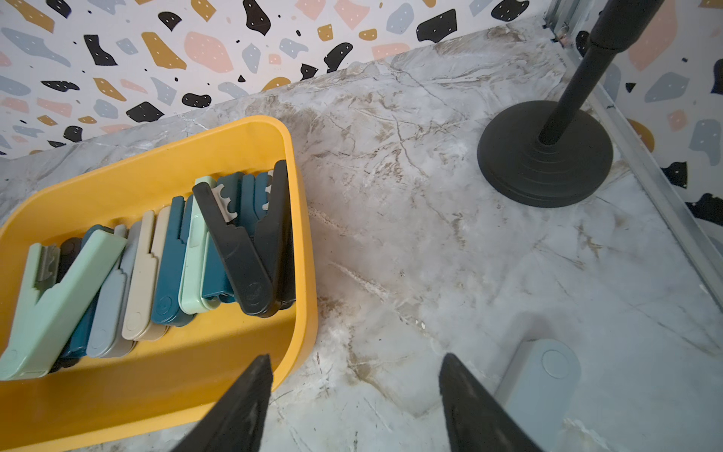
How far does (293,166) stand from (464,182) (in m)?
0.176

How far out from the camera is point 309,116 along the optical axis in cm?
35.6

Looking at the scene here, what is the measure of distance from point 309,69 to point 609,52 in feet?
1.175

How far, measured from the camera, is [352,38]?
36.9 cm

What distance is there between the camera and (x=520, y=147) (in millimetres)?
250

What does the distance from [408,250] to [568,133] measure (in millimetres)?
186

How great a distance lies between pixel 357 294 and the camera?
0.247 metres

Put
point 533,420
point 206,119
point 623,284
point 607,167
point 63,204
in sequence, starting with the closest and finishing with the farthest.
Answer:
point 533,420
point 623,284
point 607,167
point 63,204
point 206,119

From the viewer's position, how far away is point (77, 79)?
15.30 inches

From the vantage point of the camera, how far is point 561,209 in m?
0.237

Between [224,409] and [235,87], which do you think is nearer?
[224,409]

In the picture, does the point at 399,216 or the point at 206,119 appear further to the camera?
the point at 206,119

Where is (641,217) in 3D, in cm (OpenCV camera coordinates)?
(25.0, -0.6, 22.1)

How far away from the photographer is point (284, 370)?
0.165 meters

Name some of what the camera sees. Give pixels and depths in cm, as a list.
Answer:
- black stand (545, 152): 24.1 cm

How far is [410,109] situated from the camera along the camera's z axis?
32.2 centimetres

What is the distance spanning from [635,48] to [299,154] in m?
0.407

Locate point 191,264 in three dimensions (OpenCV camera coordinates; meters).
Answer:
(-0.167, 0.037, 0.255)
